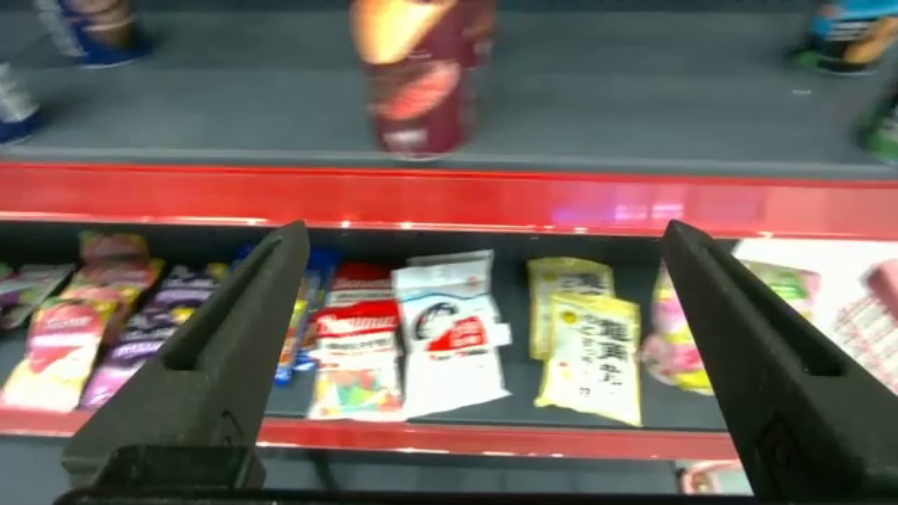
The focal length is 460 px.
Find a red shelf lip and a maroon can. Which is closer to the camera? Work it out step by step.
Red shelf lip: pixel (369, 198), depth ≈ 30.1 cm
Maroon can: pixel (410, 30), depth ≈ 23.8 cm
Depths: 23.8 < 30.1
Answer: maroon can
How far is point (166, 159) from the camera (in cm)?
31.6
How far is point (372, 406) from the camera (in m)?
0.61
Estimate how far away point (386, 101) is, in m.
0.28
